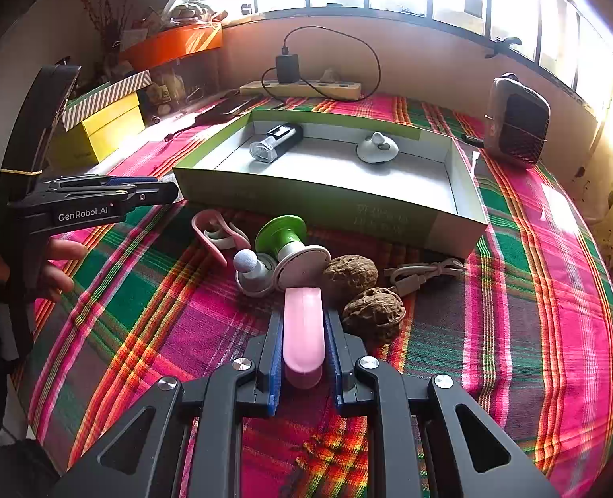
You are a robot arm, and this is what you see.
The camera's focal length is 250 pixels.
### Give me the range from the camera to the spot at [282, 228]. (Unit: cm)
The depth is 13.8 cm.

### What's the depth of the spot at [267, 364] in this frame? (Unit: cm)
That's 7.7 cm.

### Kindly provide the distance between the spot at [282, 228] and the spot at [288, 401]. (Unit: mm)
Approximately 93 mm.

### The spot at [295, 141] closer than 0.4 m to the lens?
yes

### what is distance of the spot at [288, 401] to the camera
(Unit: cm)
It's 10.1 cm away.

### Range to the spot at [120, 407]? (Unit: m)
Depth: 0.088 m.

